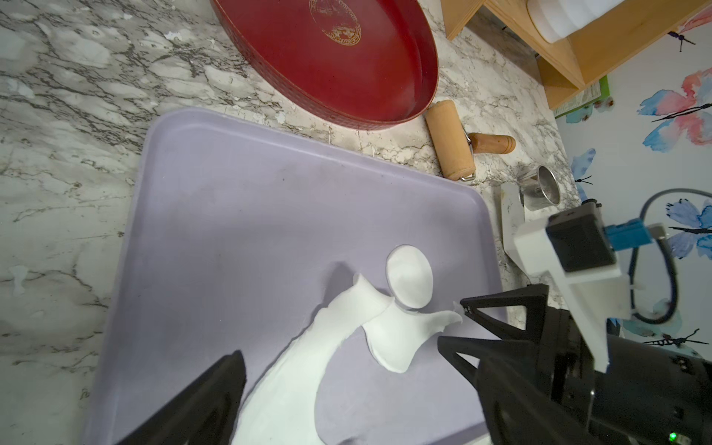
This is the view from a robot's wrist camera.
1. If the next step is grabbing the wooden roller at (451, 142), which way, left or right in the camera image, should the gripper head?
right
2. If you slide a sheet of paper down over the printed photo from its top edge, which of the torn dough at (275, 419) or the wooden roller gets hidden first?
the wooden roller
3. Suppose the robot is aiming for the wooden roller but is positioned above the torn dough by mistake. To fix this, should it move right or left?
right
